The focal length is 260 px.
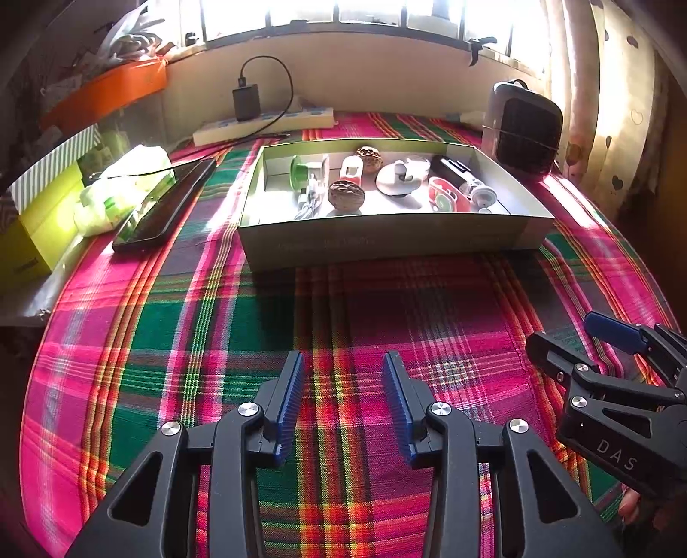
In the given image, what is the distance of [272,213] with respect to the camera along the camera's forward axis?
0.20 meters

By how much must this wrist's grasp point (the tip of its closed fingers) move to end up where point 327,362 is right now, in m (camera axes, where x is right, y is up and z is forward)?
(-0.007, -0.001, -0.002)

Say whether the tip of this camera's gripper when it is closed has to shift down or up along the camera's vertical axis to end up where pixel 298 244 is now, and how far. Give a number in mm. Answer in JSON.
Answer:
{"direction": "up", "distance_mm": 63}

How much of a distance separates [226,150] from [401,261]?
33.5 centimetres

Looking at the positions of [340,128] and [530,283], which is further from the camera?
[340,128]

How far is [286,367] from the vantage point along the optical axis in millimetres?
102

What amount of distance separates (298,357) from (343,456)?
0.05 metres

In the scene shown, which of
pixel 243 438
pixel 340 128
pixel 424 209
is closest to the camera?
pixel 243 438

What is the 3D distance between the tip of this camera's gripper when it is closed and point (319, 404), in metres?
0.03

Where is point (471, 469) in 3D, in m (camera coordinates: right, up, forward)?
(0.032, -0.045, 0.050)

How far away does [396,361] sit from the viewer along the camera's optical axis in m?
0.10

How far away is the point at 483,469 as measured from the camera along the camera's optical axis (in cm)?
9.1

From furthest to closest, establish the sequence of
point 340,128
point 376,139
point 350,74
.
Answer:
point 350,74
point 340,128
point 376,139

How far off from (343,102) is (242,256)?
47.7 centimetres

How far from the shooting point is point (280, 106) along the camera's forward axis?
445 millimetres

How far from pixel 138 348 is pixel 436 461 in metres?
0.17

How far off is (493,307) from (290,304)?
126mm

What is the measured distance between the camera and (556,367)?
0.09 m

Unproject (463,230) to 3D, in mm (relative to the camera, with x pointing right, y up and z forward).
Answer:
(80, 41, 160)

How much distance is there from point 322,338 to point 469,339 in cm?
8.2

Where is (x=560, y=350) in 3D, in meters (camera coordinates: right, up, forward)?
(0.111, -0.030, 0.099)

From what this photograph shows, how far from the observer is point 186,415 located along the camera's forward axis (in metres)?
0.11

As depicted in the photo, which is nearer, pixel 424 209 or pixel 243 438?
pixel 243 438

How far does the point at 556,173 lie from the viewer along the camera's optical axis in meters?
0.35

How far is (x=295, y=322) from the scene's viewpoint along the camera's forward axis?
0.14 m

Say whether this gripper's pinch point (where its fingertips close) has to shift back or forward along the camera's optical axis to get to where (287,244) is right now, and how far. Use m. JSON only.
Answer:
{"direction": "forward", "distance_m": 0.021}

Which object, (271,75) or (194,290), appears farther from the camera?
(271,75)
